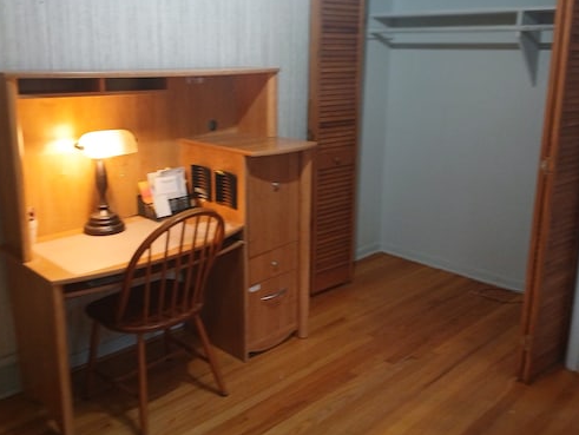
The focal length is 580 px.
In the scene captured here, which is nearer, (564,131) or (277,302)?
(564,131)

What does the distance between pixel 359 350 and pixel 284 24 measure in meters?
1.88

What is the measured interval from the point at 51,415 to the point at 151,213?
3.10ft

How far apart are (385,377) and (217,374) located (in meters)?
0.79

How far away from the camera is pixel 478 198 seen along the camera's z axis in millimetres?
3804

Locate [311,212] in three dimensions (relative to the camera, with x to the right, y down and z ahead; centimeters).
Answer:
(13, -3, 345)

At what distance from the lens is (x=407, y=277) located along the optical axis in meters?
3.90

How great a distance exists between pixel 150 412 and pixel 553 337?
6.26 ft

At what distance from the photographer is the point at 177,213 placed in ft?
9.14

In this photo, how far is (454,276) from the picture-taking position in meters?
3.93

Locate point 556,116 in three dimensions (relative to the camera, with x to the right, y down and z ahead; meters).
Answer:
(1.12, -0.43, 2.41)

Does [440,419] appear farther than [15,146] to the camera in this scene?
Yes

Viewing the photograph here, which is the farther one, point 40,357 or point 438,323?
point 438,323

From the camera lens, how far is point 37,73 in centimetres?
203

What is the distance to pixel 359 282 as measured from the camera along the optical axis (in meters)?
3.82

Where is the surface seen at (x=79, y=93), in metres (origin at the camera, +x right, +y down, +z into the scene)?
(-0.85, -0.50, 2.32)

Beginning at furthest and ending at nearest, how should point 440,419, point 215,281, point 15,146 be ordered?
point 215,281 → point 440,419 → point 15,146

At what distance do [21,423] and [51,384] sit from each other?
0.28 m

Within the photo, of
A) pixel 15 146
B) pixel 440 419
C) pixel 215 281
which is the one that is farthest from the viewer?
pixel 215 281

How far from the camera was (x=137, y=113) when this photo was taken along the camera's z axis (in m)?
2.71

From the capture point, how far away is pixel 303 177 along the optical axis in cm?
289

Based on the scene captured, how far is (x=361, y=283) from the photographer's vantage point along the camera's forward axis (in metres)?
3.80

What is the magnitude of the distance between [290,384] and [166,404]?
1.82 feet
